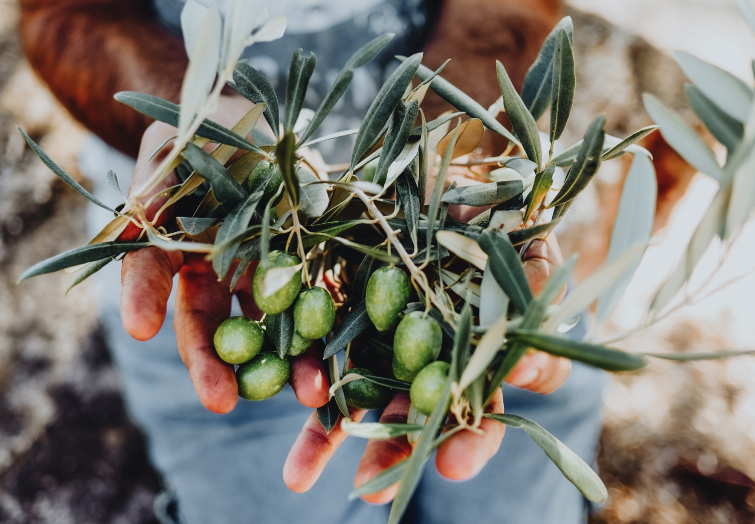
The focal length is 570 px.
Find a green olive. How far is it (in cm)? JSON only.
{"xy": [386, 297], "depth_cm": 21.5}
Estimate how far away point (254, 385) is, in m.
0.237
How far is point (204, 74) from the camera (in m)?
0.181
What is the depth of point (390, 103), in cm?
22.2
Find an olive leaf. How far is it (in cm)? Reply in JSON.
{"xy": [629, 229], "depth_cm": 18.6}
